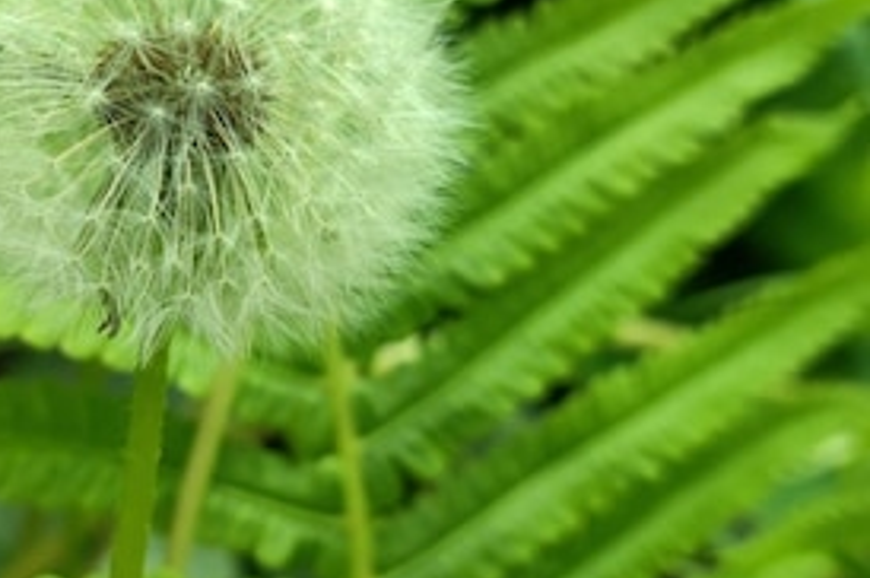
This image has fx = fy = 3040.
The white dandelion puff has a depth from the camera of 0.24 m.
